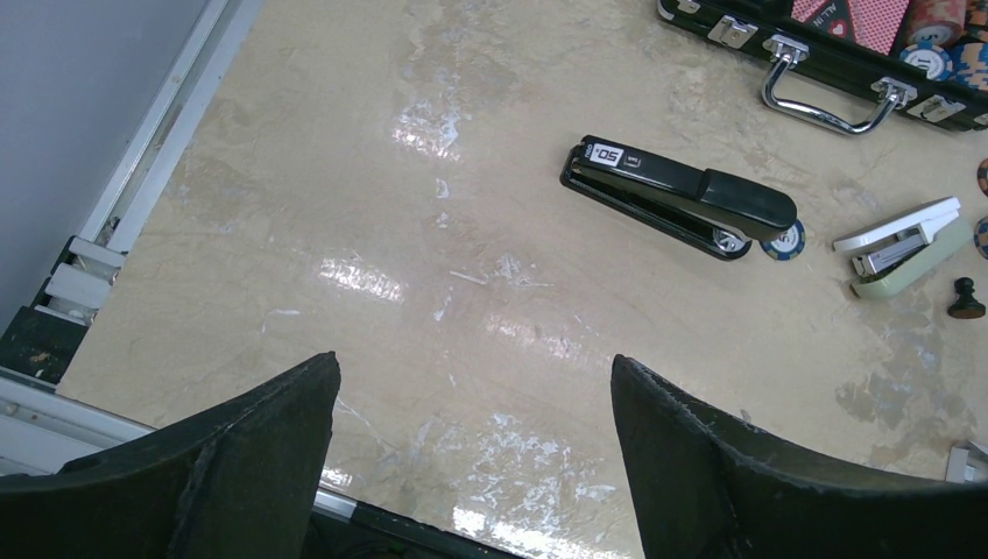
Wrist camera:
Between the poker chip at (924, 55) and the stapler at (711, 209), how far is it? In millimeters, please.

The poker chip at (924, 55) lies at a distance from the stapler at (711, 209) of about 270 millimeters.

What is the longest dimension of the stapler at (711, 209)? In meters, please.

The length of the stapler at (711, 209) is about 0.144 meters.

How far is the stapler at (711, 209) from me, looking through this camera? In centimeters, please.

The distance between the lens and the stapler at (711, 209) is 31.5 centimeters.

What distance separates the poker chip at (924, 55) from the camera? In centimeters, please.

The range from the camera to the poker chip at (924, 55) is 40.4 centimeters.

